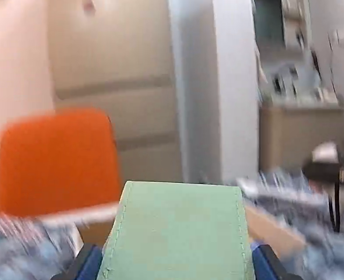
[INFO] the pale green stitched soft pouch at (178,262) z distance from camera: 4.3 in
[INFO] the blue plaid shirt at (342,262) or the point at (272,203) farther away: The point at (272,203)
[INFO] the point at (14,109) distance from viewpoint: 53.3 in
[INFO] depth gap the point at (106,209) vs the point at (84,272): 15.9 in
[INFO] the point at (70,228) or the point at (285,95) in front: The point at (70,228)
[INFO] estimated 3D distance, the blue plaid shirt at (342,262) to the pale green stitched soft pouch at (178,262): 11.1 in
